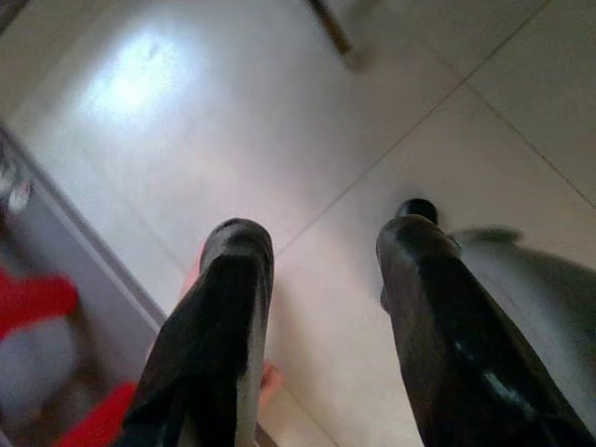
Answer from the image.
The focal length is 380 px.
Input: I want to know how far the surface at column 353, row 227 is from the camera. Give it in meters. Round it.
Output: The depth is 0.61 meters.
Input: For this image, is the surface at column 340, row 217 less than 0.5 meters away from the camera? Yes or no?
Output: no
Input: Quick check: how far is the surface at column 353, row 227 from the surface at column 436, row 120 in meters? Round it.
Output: Roughly 0.21 meters in a straight line.
